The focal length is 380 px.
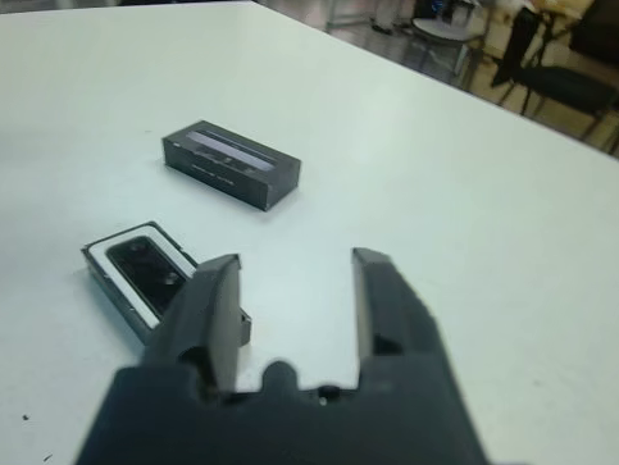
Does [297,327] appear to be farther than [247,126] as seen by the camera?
No

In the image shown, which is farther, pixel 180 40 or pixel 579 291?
pixel 180 40

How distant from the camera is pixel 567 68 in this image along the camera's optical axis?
223.3 cm

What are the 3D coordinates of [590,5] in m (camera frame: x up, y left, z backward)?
(1.196, -1.485, -2.177)

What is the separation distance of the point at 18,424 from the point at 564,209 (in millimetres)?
474

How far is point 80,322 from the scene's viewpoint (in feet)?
0.673

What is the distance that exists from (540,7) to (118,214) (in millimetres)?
2699

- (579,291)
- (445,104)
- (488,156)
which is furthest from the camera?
(445,104)

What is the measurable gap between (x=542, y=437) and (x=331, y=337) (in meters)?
0.125

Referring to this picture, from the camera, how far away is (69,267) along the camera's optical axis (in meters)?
0.236

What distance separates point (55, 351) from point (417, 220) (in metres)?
0.286

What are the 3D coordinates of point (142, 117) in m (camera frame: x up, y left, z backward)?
(0.122, 0.178, -0.414)

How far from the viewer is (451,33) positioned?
236.3 cm

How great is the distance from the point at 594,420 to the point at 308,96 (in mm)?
459

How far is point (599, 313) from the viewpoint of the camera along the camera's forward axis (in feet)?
0.948

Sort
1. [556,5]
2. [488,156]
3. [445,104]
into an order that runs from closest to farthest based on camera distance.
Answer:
[488,156] < [445,104] < [556,5]

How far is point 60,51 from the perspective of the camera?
528 millimetres

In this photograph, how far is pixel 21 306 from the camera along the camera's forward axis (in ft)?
0.677

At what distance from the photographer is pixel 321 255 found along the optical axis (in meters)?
0.286

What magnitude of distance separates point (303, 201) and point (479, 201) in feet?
0.591

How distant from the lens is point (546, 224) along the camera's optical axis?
376 mm

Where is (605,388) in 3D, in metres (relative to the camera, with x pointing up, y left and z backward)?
(-0.097, -0.184, -0.234)

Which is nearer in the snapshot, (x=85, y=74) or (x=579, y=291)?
(x=579, y=291)
